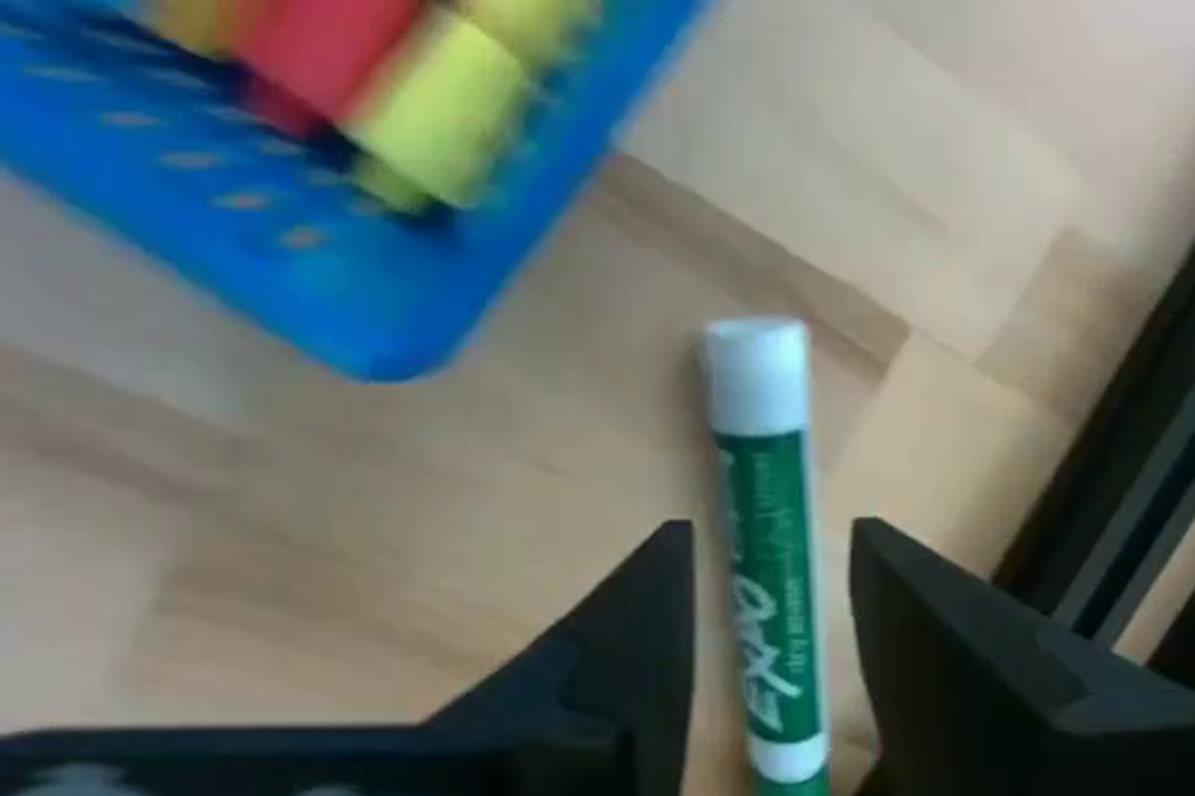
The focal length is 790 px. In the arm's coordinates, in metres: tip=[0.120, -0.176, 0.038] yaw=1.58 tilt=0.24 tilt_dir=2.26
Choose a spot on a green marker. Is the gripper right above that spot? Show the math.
Green marker: pixel (756, 347)
Where the gripper would land: (723, 474)
Error right in the image ≈ 0.006 m
Error up in the image ≈ 0.025 m
Image right, in the arm's axes = (cos(yaw), sin(yaw)) = (cos(1.58), sin(1.58)) = (-0.009, 1.000)
Image up, in the arm's axes = (-sin(yaw), cos(yaw)) = (-1.000, -0.009)
Move = error right × image right + error up × image up = 0.006 × (-0.009, 1.000) + 0.025 × (-1.000, -0.009) = (-0.025, 0.006) m
New position = tip + move = (0.120, -0.176) + (-0.025, 0.006) = (0.095, -0.170) m
Length of the move = √((-0.025)² + 0.006²) = 0.026 m
Lined up (within 0.02 m)? 0.026 ≥ 0.02, so no
